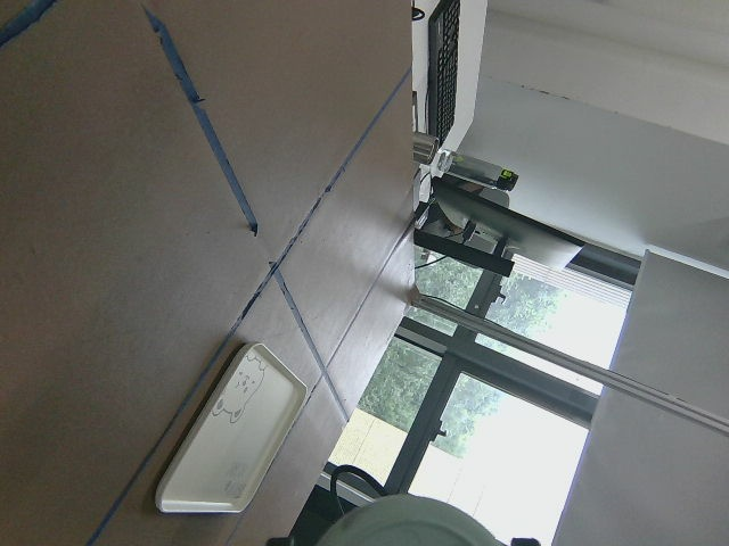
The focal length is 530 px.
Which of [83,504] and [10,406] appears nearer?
[10,406]

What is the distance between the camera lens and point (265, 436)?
84.5cm

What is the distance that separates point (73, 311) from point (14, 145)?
0.133 metres

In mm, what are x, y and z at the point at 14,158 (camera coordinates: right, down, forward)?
(-202, -68, 305)

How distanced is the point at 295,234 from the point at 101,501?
0.357 metres

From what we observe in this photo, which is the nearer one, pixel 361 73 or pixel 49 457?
pixel 49 457

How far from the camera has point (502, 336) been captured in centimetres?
145.2

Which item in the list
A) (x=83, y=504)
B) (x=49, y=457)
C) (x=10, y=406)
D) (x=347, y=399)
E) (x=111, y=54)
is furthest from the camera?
(x=347, y=399)

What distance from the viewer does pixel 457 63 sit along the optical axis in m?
1.342

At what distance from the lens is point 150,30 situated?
0.357m

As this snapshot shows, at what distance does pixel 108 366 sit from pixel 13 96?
0.235m

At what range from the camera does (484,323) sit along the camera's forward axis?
1470mm

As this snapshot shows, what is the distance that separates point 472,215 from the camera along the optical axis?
118.6cm

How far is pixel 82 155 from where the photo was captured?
346 millimetres

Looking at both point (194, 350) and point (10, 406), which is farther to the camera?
point (194, 350)

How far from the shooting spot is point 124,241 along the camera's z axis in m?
0.409

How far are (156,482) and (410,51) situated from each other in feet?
2.215

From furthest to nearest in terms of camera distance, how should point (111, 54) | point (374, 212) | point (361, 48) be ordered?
point (374, 212)
point (361, 48)
point (111, 54)

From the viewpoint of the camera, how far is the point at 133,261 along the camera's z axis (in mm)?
426

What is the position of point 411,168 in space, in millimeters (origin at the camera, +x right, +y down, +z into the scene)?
(90, -208, 1026)

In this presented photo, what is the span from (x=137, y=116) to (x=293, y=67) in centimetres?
20.3

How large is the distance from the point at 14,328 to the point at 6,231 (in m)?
0.070

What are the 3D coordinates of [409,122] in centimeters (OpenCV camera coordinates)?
(7.7, -26.7, 91.8)
